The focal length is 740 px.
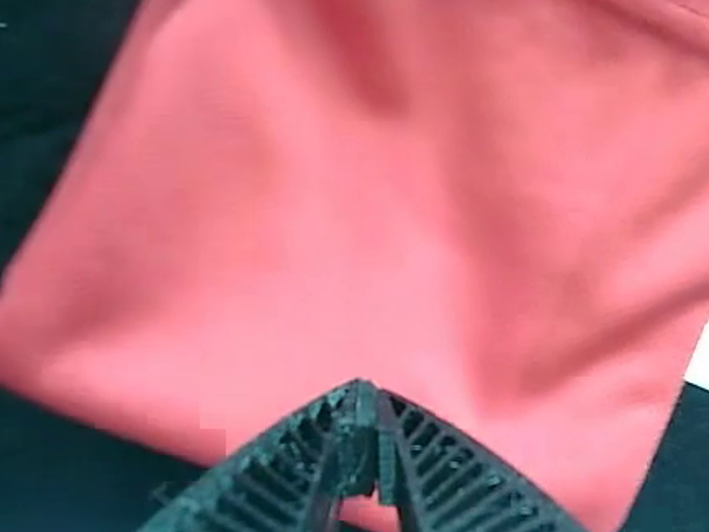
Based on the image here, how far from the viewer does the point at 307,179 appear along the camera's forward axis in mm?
211

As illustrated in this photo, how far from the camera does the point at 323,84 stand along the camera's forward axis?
217mm

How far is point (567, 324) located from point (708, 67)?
3.72 inches

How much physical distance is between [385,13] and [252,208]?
0.07 metres

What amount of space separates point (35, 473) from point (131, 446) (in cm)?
2.8

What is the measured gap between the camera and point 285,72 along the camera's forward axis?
212 millimetres

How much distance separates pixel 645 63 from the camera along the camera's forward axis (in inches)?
9.07

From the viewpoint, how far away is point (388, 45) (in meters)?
0.22

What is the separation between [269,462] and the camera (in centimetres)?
11.1

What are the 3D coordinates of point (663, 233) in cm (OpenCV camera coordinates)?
(9.7, -1.0, 22.8)

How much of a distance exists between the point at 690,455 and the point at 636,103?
13.9cm

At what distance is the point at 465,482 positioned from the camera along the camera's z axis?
0.341 ft

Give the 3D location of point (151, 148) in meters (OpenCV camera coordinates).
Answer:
(-0.052, -0.030, 0.197)

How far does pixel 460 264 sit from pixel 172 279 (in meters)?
0.08

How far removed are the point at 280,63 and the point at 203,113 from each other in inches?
1.07

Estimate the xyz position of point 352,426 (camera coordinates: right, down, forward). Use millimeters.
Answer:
(0, 26, 122)

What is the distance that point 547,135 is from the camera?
8.80 inches

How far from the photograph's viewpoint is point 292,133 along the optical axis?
0.21 m
